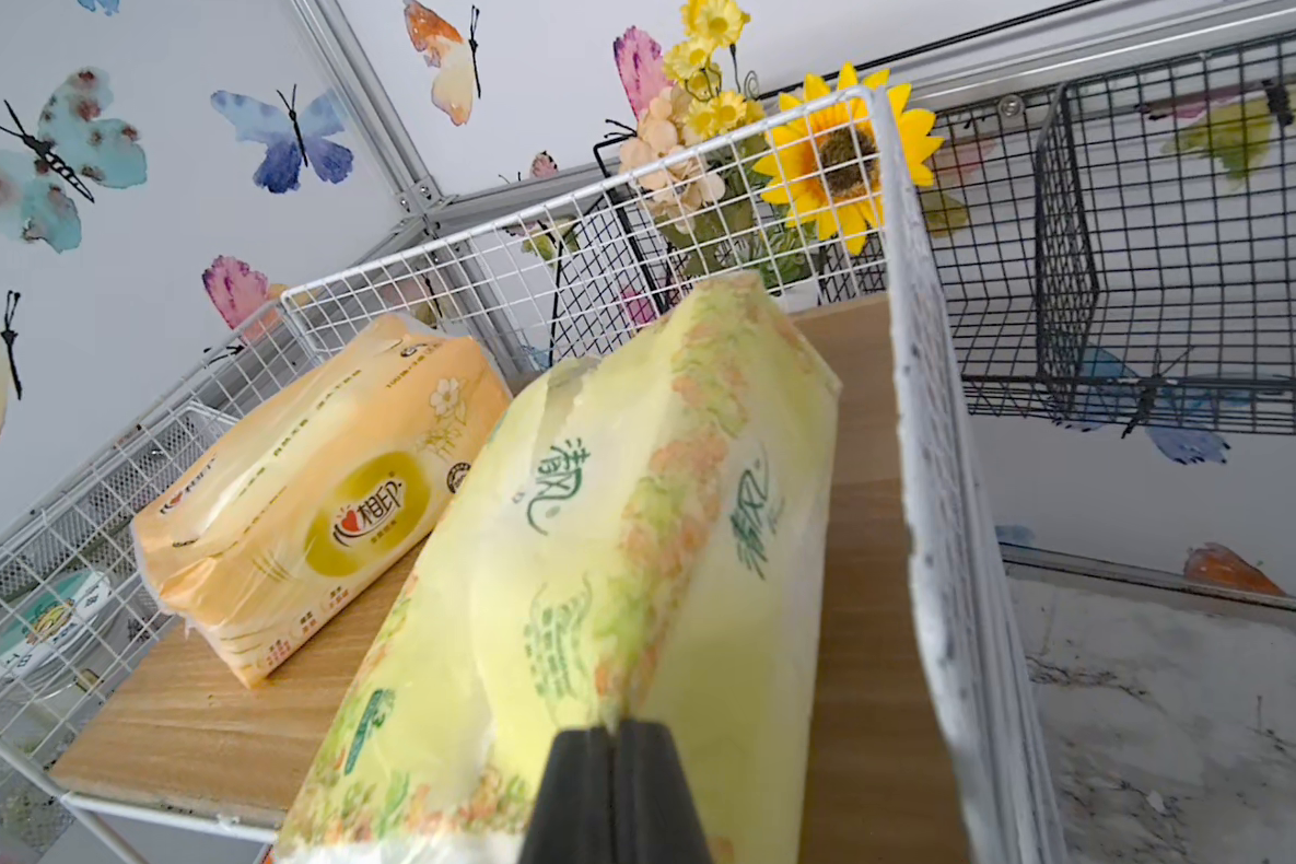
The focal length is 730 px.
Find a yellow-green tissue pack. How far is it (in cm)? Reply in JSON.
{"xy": [610, 593], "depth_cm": 11.0}
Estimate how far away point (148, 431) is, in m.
0.588
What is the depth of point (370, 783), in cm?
11.6
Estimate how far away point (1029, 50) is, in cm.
40.9
